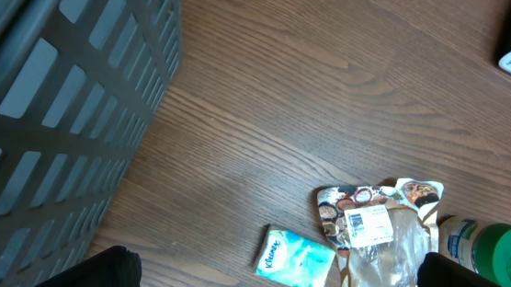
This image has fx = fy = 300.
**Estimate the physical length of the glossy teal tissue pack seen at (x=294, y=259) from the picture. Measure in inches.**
2.9

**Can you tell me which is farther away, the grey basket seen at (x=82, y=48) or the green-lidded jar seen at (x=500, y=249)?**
green-lidded jar

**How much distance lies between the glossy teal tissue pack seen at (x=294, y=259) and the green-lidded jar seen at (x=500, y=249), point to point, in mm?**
202

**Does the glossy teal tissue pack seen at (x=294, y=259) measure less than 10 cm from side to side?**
yes

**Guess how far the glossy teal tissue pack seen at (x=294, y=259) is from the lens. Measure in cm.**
30.9

